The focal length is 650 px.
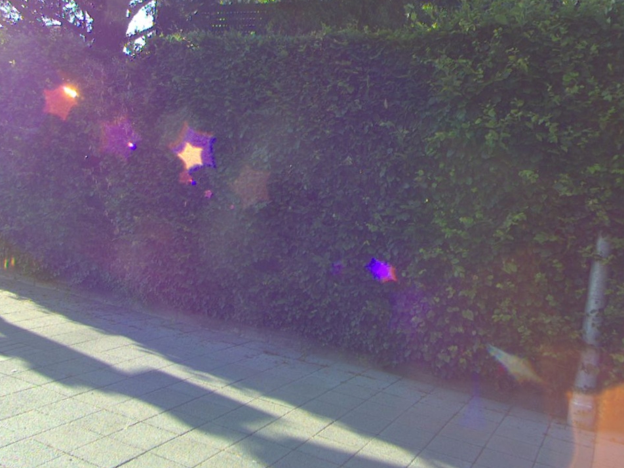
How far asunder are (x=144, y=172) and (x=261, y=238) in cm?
147

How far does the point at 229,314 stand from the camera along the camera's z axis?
21.1 feet

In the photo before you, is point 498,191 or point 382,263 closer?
point 498,191

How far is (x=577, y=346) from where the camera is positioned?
4.95 m

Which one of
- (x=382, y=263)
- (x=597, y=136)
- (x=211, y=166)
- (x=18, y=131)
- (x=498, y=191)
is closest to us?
(x=597, y=136)

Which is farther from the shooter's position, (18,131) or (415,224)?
(18,131)

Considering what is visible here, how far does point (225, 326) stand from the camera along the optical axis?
6.48 m

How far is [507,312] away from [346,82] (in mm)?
2265

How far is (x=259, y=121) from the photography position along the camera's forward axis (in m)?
6.00

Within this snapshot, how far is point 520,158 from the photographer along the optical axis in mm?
5074

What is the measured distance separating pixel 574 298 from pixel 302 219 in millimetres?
2301

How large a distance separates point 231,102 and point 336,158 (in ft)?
4.16

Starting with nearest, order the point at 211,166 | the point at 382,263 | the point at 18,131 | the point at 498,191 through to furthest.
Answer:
the point at 498,191 → the point at 382,263 → the point at 211,166 → the point at 18,131

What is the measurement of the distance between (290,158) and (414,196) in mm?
1187

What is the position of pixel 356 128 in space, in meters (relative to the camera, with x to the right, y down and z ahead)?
(0.38, -0.87, 5.64)

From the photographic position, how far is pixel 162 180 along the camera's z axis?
6440 mm

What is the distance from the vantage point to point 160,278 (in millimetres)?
6775

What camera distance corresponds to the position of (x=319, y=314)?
5.99m

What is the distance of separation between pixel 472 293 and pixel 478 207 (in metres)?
0.67

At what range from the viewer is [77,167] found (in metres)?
7.02

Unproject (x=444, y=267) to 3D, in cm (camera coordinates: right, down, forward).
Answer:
(108, 27, 543)

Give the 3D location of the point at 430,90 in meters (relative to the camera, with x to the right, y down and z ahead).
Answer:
(0.96, -1.13, 5.38)
